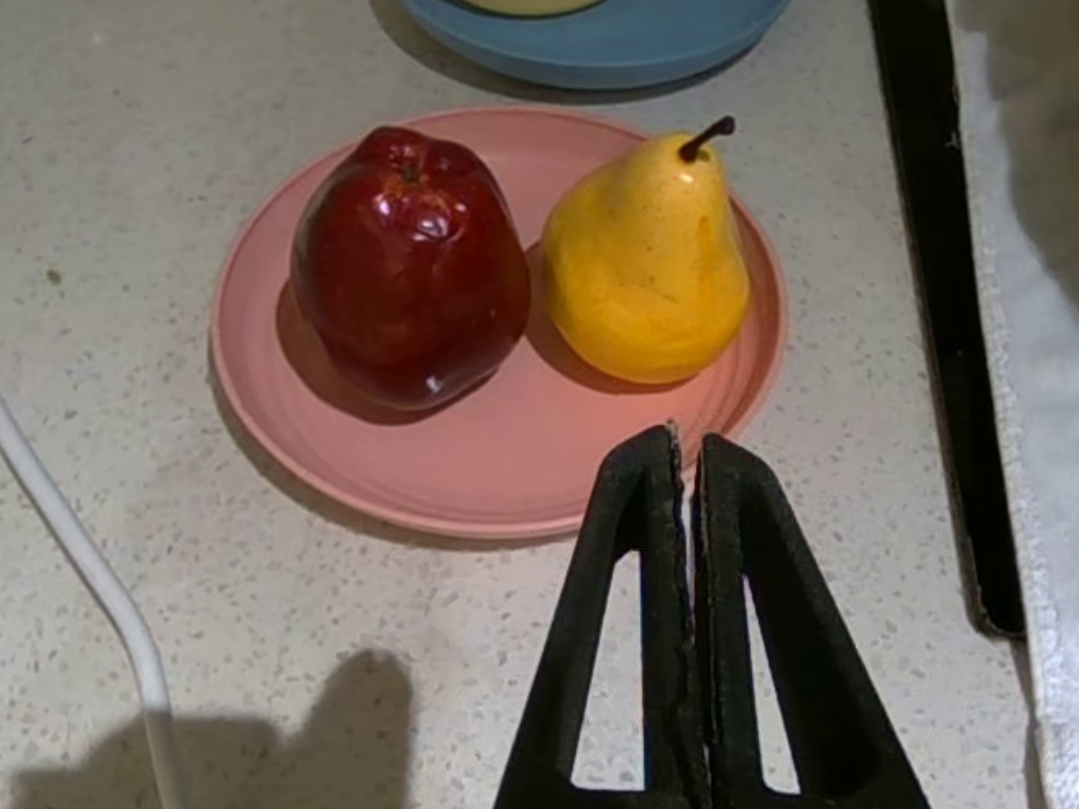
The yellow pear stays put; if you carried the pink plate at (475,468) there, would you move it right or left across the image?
right
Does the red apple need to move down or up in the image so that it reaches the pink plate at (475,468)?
down
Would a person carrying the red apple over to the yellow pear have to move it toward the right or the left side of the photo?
right
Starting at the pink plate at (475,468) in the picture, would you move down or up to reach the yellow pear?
up
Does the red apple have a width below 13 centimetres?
yes
